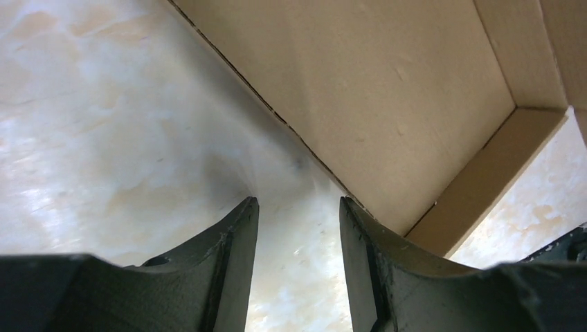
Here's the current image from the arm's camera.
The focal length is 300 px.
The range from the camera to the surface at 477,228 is 23 centimeters.
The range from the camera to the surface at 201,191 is 14 centimeters.
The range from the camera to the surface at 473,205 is 18 centimeters.
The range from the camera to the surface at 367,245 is 9 centimeters.
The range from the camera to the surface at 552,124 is 18 centimeters.
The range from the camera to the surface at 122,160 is 12 centimeters.
